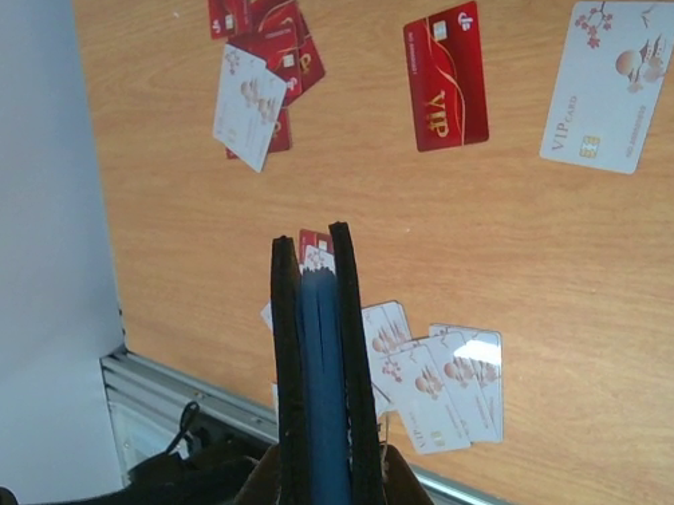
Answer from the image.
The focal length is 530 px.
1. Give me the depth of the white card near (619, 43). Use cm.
~27.8 cm
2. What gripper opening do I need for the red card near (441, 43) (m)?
~0.051 m
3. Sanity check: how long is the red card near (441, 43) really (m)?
~0.084 m
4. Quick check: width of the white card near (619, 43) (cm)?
~5.3 cm
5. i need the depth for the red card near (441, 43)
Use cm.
~34.1 cm
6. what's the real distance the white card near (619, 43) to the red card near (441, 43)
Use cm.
~10.7 cm
